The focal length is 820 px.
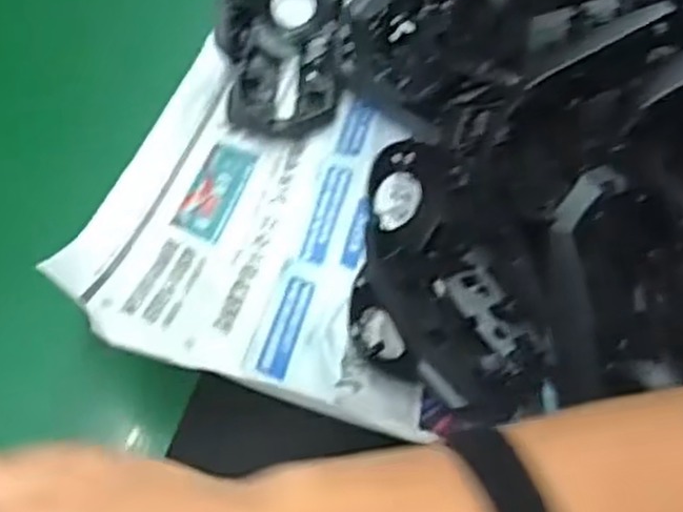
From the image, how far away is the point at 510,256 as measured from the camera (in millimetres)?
380

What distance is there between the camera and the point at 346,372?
383 millimetres

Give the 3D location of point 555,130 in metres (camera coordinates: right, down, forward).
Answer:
(0.097, -0.060, 0.390)

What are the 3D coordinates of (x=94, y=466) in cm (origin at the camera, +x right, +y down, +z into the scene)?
(-8.2, 6.7, 27.4)

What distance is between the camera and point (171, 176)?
0.427m

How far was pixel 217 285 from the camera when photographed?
15.70 inches

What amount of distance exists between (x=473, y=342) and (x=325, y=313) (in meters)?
0.070

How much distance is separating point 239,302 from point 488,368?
11.7 centimetres

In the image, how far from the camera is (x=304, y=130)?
45.7cm

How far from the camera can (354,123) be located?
17.89 inches

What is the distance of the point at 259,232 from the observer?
42.6 centimetres

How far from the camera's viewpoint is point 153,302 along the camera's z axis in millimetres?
366

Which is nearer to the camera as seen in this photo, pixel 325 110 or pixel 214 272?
pixel 214 272

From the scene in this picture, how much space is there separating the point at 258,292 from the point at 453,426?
10.7cm

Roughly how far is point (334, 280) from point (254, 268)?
4.0 centimetres

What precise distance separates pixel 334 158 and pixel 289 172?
0.083 ft

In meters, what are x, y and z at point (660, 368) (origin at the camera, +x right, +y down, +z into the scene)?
(0.128, 0.043, 0.363)

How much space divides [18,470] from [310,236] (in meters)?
0.196

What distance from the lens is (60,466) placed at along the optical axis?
274mm
